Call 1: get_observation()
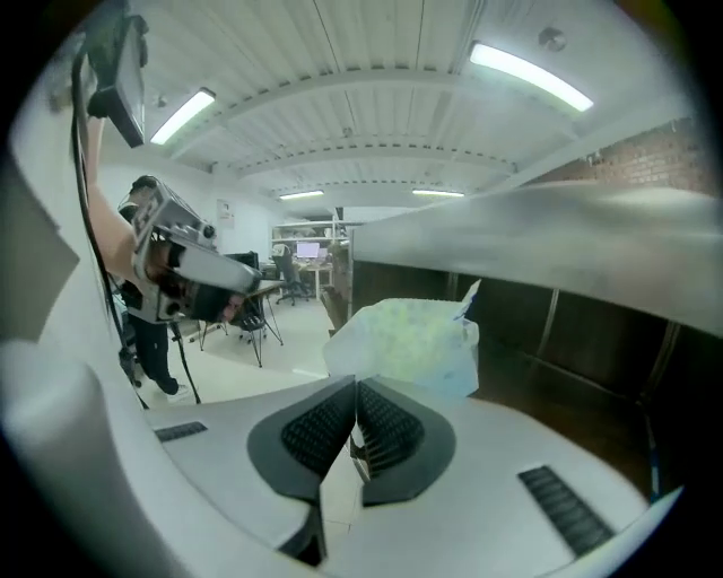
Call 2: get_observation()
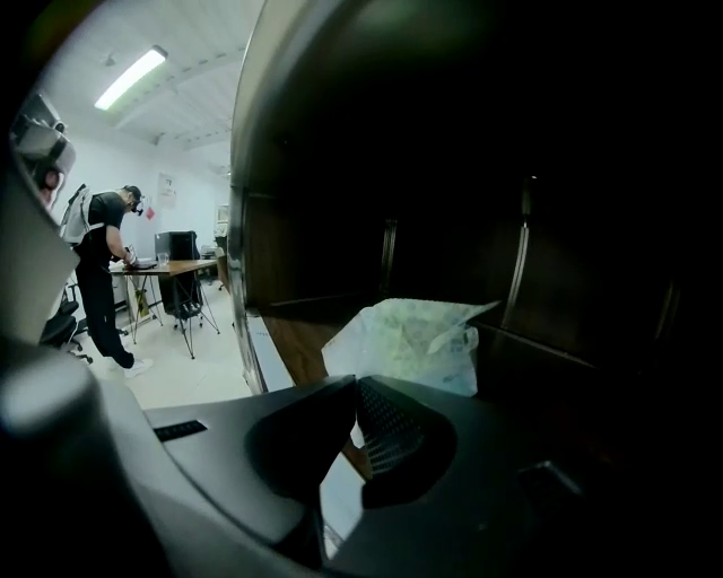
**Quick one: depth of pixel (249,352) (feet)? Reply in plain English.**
The camera is 1.0 ft from pixel (249,352).

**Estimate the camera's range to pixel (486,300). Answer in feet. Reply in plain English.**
It's roughly 1.0 ft from the lens.

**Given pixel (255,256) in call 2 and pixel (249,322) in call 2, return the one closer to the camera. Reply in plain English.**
Should be pixel (249,322) in call 2.

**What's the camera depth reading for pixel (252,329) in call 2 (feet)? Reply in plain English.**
0.8 ft or so.

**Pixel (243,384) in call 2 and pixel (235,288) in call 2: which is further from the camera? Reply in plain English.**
That's pixel (243,384) in call 2.

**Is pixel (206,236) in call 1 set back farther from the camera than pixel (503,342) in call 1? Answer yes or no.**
No.

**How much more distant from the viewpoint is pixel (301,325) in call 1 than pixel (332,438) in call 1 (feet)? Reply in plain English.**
By about 7.2 ft.

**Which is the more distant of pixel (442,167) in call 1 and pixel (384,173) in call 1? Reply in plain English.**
It would be pixel (384,173) in call 1.

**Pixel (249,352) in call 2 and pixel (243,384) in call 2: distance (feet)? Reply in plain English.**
Around 3.0 ft, point to point.

